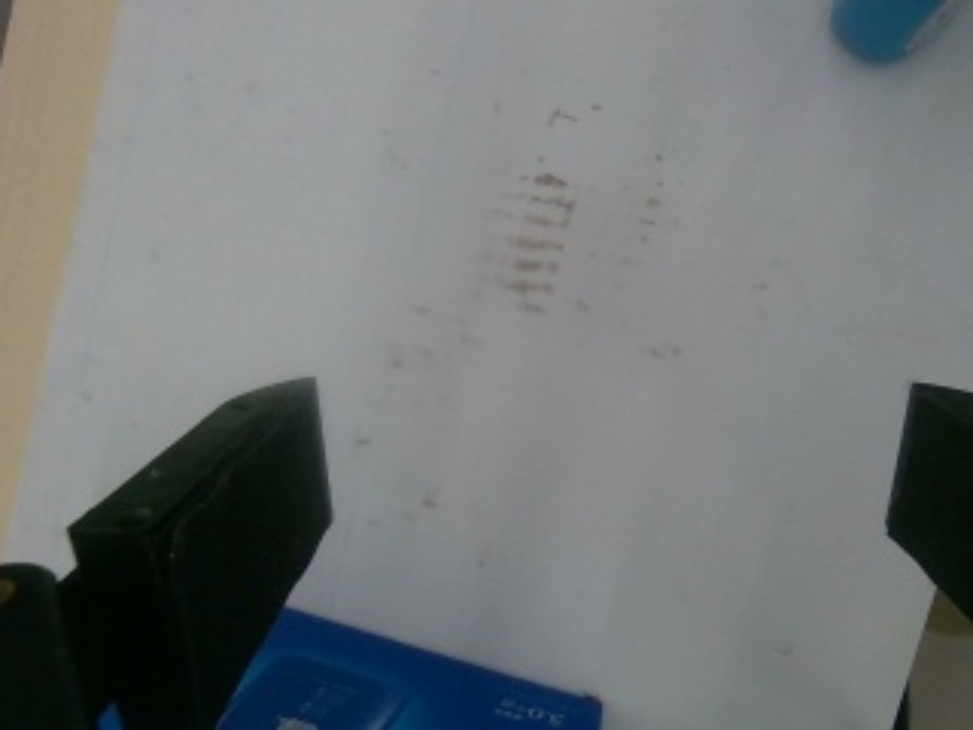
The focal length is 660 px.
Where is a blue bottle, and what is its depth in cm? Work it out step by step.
Location: (883, 28)
Opposite edges: (834, 31), (934, 31)
Size in pixels = 934 - 834 = 100 px
Actual size ≈ 4.3 cm
Depth = focal length * actual size / size in pixels = 660 * 4.3 / 100 = 28.4 cm
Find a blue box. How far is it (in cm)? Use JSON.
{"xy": [339, 676], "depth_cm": 31.4}
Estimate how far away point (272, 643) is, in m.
0.330
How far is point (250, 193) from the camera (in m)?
0.363
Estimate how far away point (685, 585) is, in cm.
33.7
